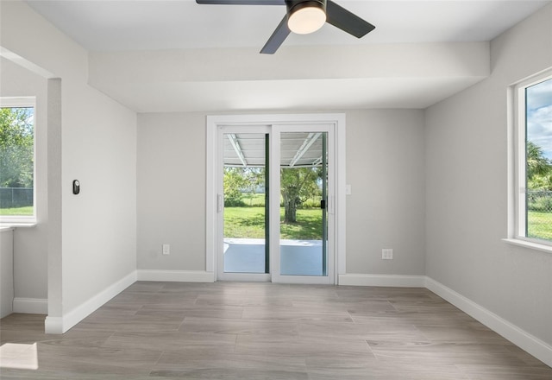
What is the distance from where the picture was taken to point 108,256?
3105 millimetres

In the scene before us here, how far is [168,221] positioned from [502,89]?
3727 mm

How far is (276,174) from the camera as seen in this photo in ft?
12.1

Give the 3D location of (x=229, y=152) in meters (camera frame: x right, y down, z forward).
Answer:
(-0.61, -0.49, 3.78)

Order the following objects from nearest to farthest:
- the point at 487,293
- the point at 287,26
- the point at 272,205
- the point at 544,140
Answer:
the point at 287,26
the point at 544,140
the point at 487,293
the point at 272,205

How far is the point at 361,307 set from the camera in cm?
292

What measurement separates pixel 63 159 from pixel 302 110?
2.53 meters

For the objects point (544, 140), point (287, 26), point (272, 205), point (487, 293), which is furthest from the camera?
point (272, 205)

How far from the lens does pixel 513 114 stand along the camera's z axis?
2.33m

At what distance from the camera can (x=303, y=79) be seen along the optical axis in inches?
103

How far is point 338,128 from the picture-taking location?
3.57 m

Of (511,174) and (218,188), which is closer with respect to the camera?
(511,174)

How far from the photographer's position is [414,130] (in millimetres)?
3547

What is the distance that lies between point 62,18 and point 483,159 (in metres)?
3.68

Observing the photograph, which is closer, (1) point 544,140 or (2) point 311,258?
(1) point 544,140

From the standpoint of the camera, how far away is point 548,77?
208 cm

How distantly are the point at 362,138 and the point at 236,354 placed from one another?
107 inches

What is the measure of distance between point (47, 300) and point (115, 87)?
205cm

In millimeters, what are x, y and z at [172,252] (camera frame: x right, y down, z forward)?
(-1324, 803, 3699)

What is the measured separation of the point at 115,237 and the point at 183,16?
2.40 meters

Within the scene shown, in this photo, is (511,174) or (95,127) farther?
(95,127)

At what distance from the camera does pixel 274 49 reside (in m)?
2.02

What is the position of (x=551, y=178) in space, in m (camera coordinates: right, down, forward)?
(2.00, -0.08, 2.09)
